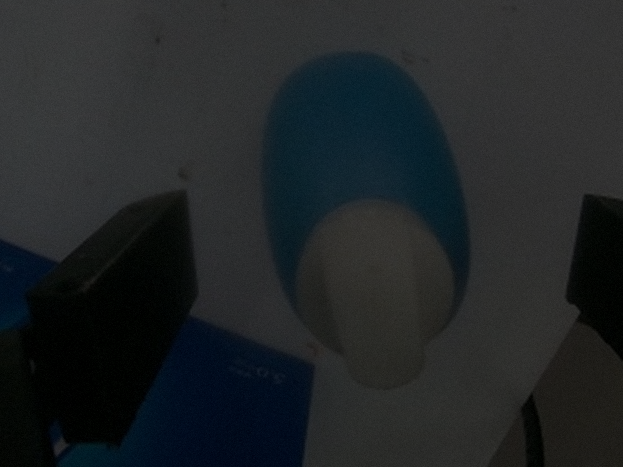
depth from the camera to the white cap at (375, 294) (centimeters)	9.2
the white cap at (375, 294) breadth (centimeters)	3.2
